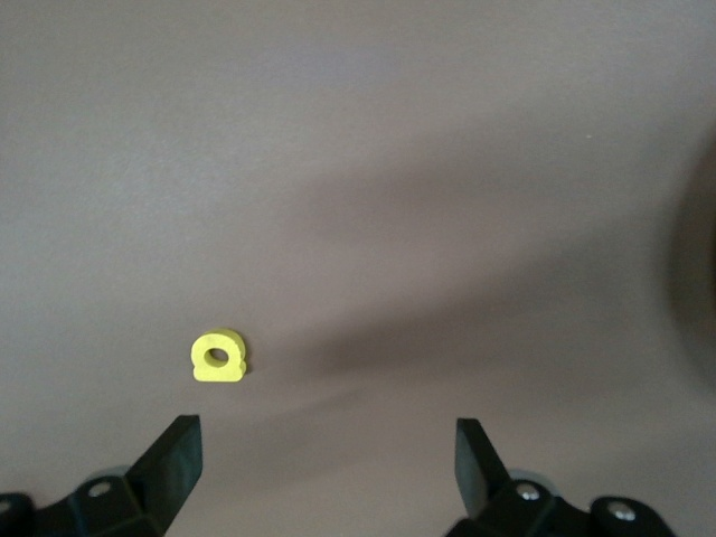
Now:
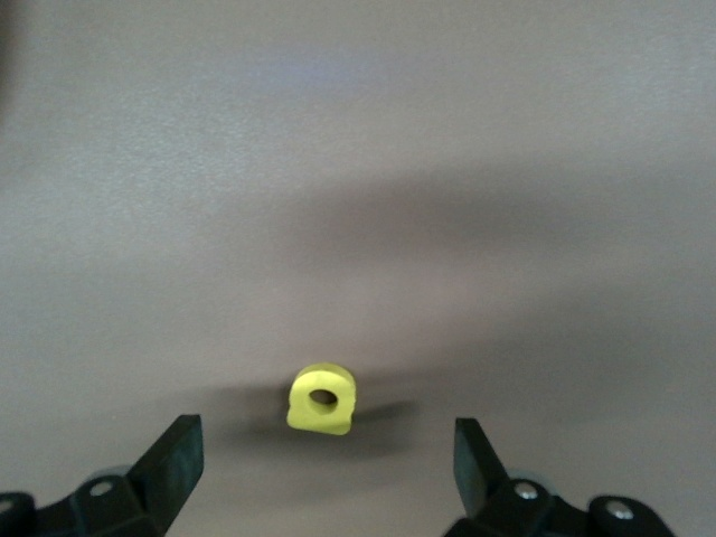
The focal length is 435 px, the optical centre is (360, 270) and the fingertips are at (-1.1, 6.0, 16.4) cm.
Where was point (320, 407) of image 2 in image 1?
[217, 362]
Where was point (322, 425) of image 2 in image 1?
[220, 376]
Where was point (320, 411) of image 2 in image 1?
[216, 365]
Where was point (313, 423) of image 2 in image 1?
[213, 375]
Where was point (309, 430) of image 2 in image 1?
[210, 380]
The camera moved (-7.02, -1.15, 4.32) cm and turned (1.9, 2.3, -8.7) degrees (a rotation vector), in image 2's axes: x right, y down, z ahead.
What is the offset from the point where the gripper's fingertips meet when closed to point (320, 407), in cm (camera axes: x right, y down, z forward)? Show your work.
In image 1: (217, 362)
Lens distortion: small
Without the rotation = (217, 362) rotated by (-1.9, -2.3, 8.7) degrees = (183, 354)
Disparity in x = 183 - 320 = -137 px
Pixels from centre = 183 - 360 = -177 px
Depth = (focal length * move right - pixels from centre * move ahead) / disparity = (435 * (-7.02) - (-177) * 4.32) / (-137) = (-3053.7 - (-764.64)) / (-137) = -2289.06 / (-137) = 16.7 cm
Right of the camera = (x - centre x) * depth / focal length = (320 - 360) * 16.7 / 435 = -1.5 cm
Down from the camera = (y - centre y) * depth / focal length = (407 - 270) * 16.7 / 435 = 5.3 cm
From the fingertips = (right, down, depth) - fingertips = (-1.5, 5.3, 16.7) - (-1.1, 6.0, 16.4) = (-0.4, -0.7, 0.3) cm
Between the fingers? yes
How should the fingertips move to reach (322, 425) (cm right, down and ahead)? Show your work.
In image 1: (220, 376)
Lens distortion: small
Without the rotation = (220, 376) rotated by (-1.9, -2.3, 8.7) degrees = (183, 369)
Disparity in x = 183 - 322 = -139 px
Pixels from centre = 183 - 360 = -177 px
Depth = (focal length * move right - pixels from centre * move ahead) / disparity = (435 * (-7.02) - (-177) * 4.32) / (-139) = (-3053.7 - (-764.64)) / (-139) = -2289.06 / (-139) = 16.5 cm
Right of the camera = (x - centre x) * depth / focal length = (322 - 360) * 16.5 / 435 = -1.4 cm
Down from the camera = (y - centre y) * depth / focal length = (425 - 270) * 16.5 / 435 = 5.9 cm
From the fingertips = (right, down, depth) - fingertips = (-1.4, 5.9, 16.5) - (-1.1, 6.0, 16.4) = (-0.3, -0.1, 0.1) cm
Between the fingers? yes
